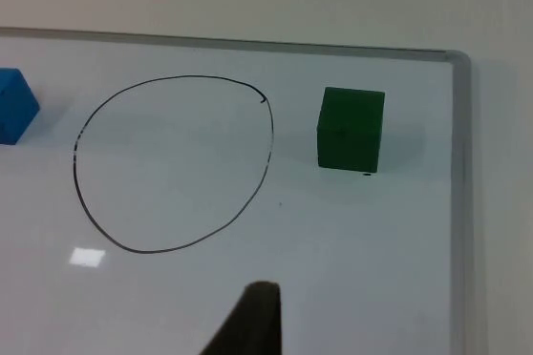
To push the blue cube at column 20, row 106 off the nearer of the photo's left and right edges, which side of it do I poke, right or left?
right
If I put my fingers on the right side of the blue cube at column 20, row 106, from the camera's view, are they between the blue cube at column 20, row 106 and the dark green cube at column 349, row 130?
yes
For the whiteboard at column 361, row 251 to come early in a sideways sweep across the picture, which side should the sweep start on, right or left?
right
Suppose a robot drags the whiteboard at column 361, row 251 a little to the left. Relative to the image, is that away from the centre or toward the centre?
toward the centre
